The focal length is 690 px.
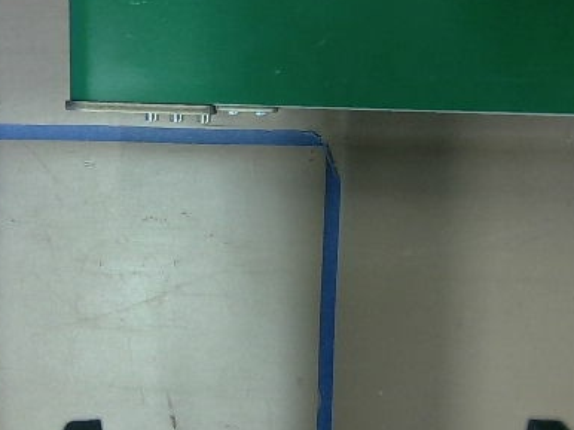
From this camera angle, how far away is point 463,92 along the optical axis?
1.203ft

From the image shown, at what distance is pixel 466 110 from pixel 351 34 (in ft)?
0.24

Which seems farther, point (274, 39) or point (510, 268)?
point (510, 268)

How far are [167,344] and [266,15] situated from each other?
0.749 ft

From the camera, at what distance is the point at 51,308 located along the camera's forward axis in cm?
45.7

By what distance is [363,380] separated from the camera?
469 mm

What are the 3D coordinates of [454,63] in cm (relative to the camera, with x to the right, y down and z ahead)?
(8.8, -8.0, 36.4)

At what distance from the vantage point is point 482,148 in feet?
1.45

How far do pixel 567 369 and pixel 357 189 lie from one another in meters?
0.19

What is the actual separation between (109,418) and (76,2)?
0.904 ft

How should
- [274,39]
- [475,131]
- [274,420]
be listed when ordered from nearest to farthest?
[274,39] → [475,131] → [274,420]

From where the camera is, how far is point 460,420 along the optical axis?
1.558 ft

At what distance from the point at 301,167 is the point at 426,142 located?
81mm

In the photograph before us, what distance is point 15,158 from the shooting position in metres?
0.44

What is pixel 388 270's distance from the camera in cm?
45.6

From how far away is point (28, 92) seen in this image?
1.416 feet

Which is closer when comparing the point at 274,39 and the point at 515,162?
the point at 274,39

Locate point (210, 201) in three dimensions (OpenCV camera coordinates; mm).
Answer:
(-50, -9, 446)

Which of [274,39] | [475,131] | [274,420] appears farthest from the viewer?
[274,420]

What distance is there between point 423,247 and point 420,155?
0.198 feet

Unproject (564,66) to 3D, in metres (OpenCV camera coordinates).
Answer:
(0.146, -0.079, 0.366)

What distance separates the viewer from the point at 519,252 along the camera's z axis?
17.90 inches
